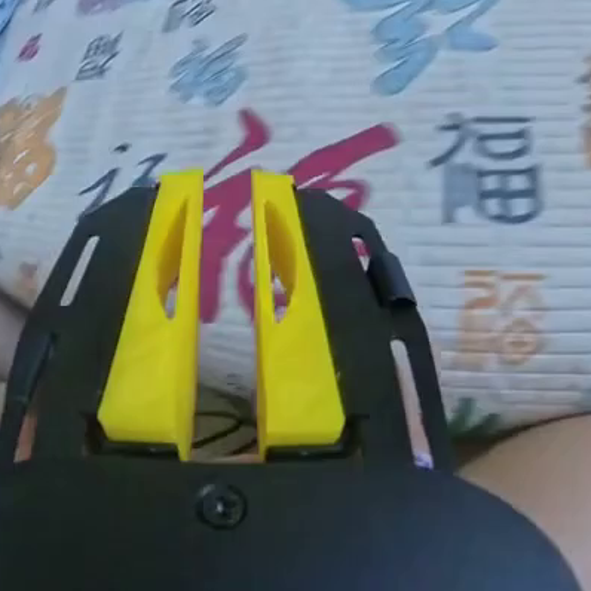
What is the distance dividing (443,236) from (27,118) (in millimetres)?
511

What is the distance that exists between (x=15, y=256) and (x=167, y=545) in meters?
0.474

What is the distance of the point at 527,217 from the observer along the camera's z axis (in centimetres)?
26.9

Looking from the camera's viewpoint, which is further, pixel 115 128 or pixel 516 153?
pixel 115 128

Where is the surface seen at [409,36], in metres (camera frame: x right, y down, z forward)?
(0.108, -0.219, 0.314)

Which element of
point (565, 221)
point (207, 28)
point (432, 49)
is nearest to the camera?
point (565, 221)

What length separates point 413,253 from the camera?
0.289 metres

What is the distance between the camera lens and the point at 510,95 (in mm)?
283

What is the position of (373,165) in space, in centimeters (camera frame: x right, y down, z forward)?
(6.1, -9.6, 30.6)

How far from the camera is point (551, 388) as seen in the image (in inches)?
10.35

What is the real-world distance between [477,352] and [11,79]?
67.4 centimetres

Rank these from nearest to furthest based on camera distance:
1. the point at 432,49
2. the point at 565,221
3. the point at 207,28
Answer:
the point at 565,221 < the point at 432,49 < the point at 207,28

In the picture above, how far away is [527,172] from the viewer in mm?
272

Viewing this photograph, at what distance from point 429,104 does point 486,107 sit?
0.149ft

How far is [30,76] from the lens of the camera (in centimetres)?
45.2

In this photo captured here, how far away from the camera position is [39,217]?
396 millimetres

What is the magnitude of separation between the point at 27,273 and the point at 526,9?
1.885 feet

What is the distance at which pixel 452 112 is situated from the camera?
0.968 feet

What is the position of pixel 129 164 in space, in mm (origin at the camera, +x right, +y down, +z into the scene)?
(-161, -124, 370)

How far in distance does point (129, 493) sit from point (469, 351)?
25.9 centimetres

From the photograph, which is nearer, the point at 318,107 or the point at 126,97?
the point at 318,107

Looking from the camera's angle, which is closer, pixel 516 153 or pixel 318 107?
pixel 516 153

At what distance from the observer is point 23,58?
0.468 metres
